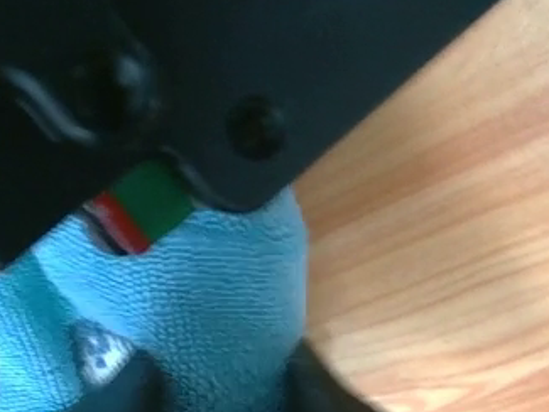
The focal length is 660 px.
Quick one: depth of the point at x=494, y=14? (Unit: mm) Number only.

131

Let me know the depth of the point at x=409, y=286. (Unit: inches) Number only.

6.0

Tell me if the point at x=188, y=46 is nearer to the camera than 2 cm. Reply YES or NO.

NO

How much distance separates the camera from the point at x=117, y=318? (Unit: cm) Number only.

12.1

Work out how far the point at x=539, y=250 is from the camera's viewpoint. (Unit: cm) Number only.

14.5

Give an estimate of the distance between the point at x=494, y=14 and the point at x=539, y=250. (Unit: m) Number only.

0.050

